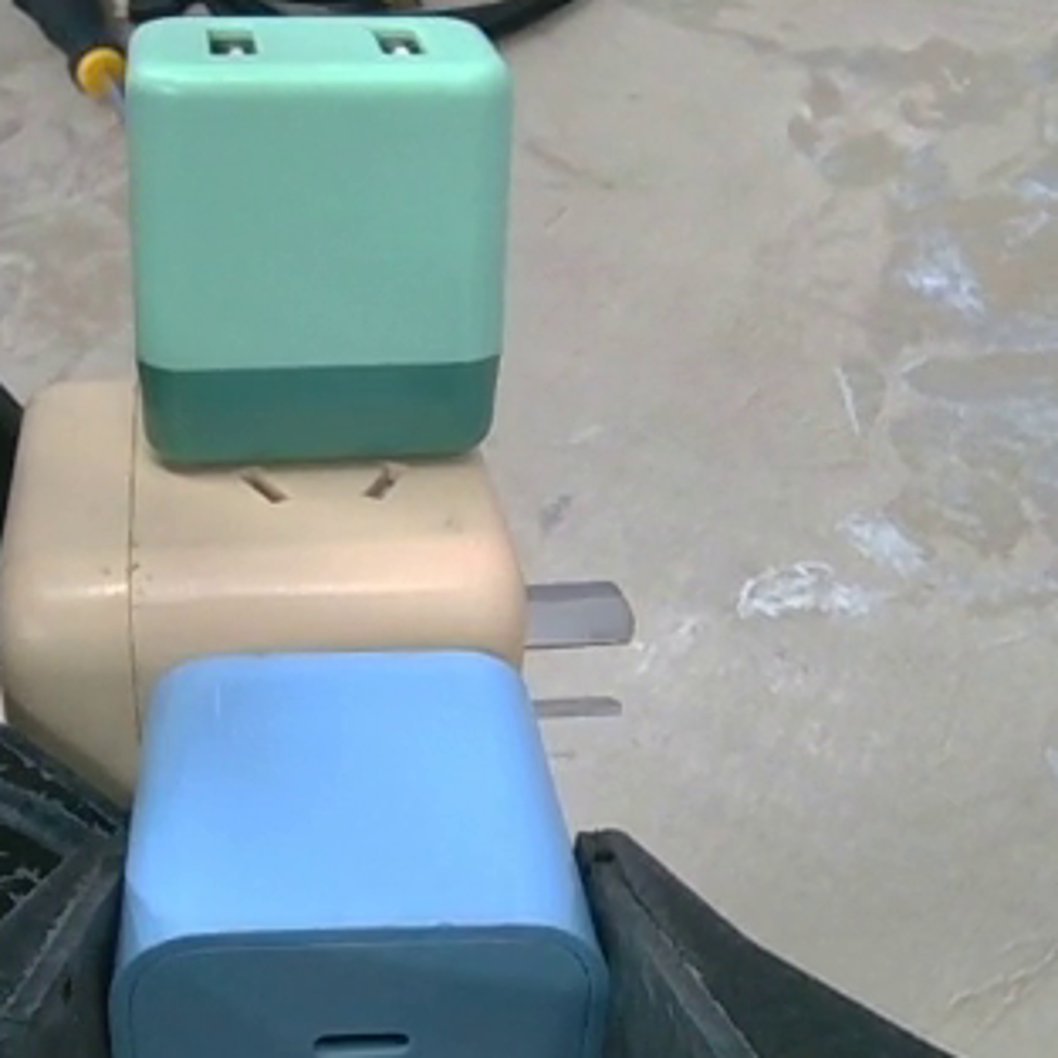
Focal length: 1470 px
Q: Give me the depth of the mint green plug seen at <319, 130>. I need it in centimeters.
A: 15.1 centimeters.
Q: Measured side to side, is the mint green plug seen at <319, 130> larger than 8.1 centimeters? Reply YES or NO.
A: NO.
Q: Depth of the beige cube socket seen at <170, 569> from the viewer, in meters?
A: 0.157 meters.
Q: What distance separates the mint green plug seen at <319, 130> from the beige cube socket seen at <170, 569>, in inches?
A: 1.9 inches.
